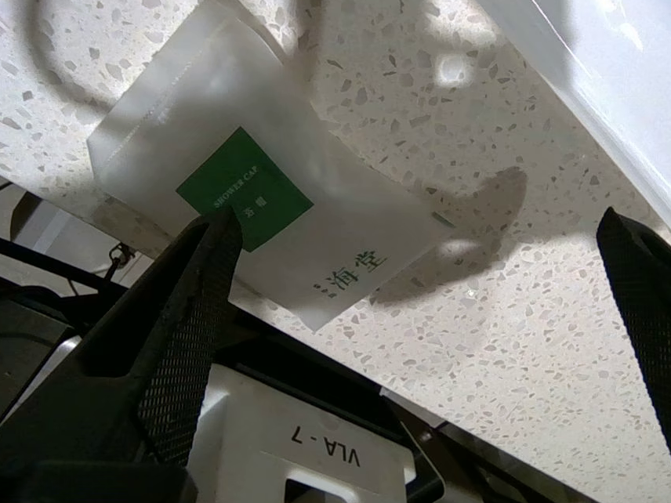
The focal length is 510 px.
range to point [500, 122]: 15 cm
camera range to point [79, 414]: 8 cm
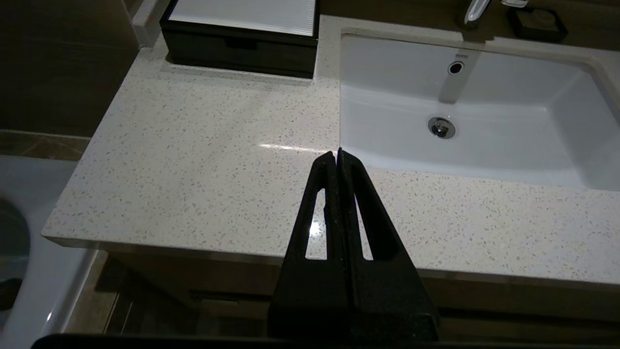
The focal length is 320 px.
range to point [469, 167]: 62 cm
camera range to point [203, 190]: 38 cm
